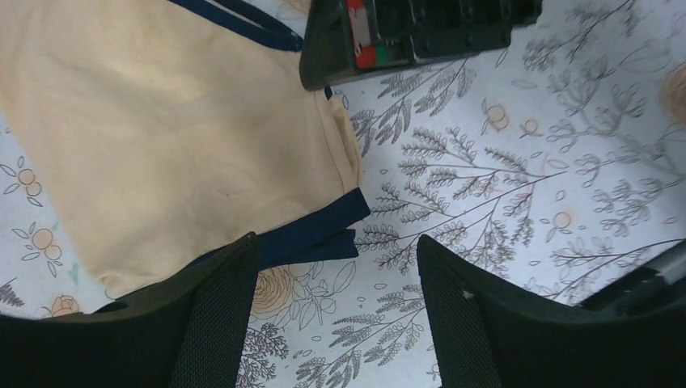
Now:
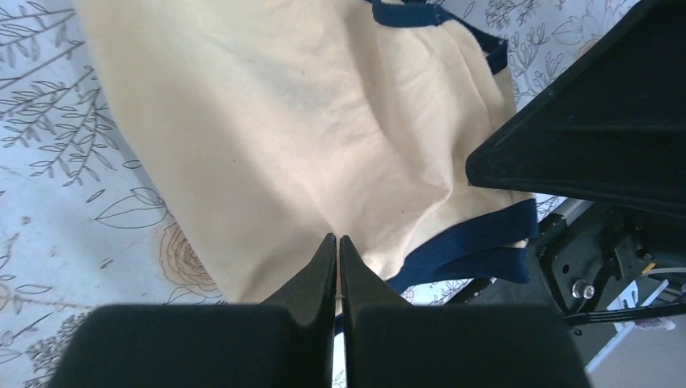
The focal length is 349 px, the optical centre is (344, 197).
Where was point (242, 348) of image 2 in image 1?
on the gripper
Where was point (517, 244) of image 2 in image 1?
moved
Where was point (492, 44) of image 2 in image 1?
moved
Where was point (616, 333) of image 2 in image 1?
out of view
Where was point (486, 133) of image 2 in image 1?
moved
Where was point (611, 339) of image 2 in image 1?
out of view
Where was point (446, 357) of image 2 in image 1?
on the gripper
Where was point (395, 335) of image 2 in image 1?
on the gripper
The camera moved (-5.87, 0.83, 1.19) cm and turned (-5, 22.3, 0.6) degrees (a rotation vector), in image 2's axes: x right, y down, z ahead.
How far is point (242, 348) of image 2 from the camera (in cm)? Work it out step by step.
In image 1: it moves with the camera, so can't triangulate
Estimated depth ≈ 3.2 cm
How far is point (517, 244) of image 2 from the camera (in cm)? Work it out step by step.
In image 1: it moved, so can't triangulate
Estimated depth ≈ 14.8 cm
